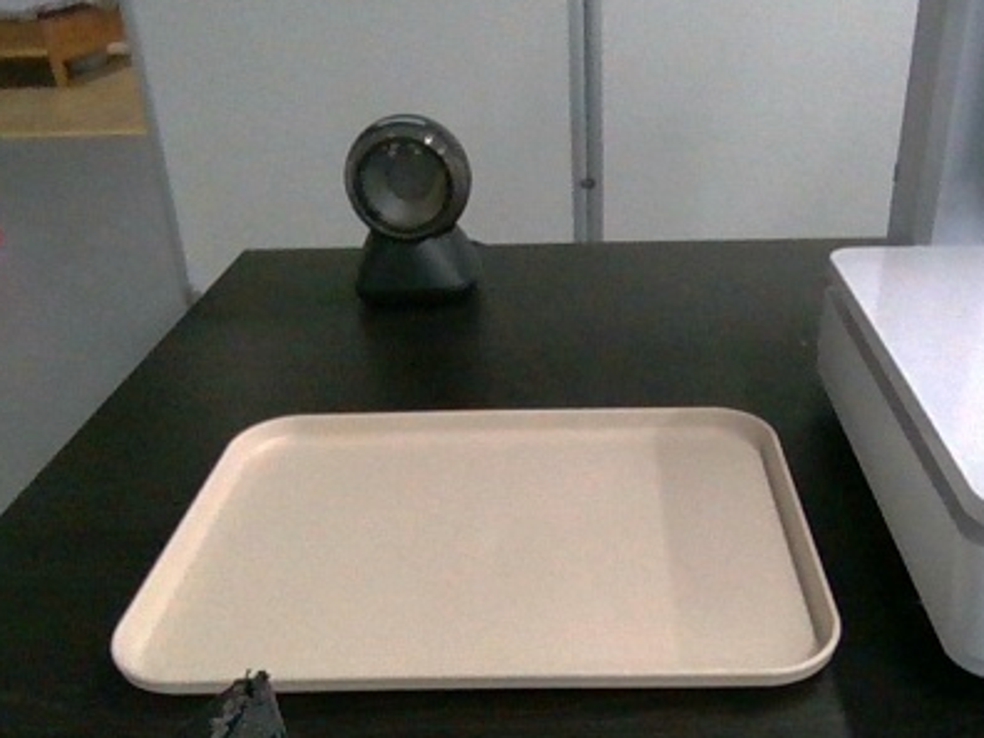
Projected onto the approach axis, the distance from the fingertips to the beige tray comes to 318 millimeters.
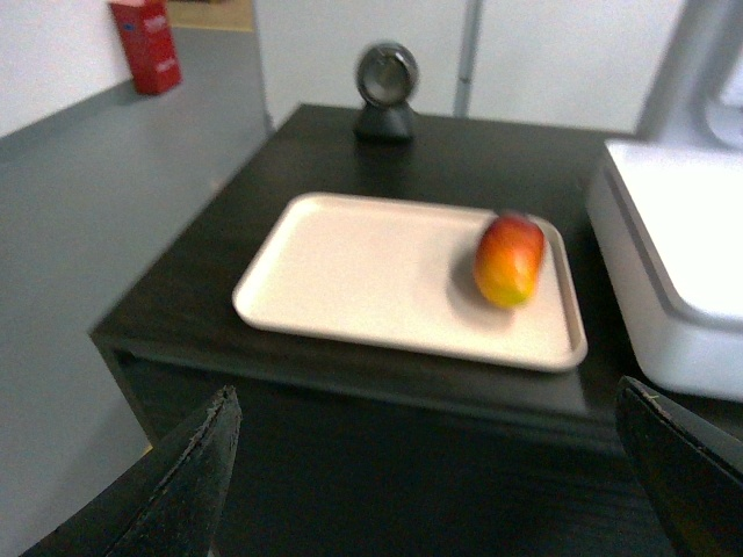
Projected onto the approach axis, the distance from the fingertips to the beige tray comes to 341 millimeters.
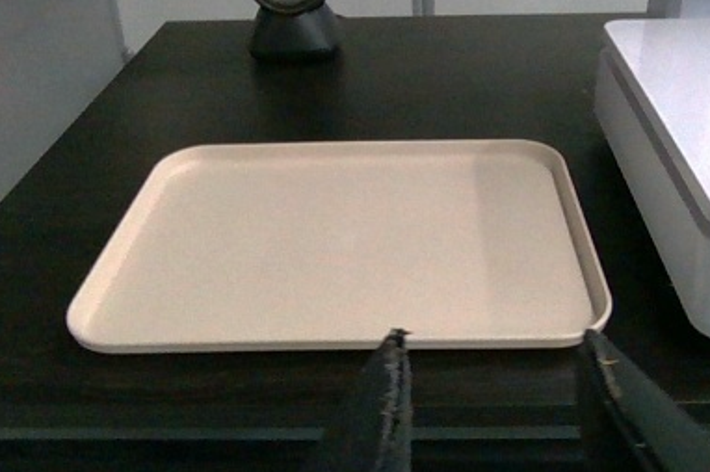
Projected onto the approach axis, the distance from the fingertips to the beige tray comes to 318 millimeters.
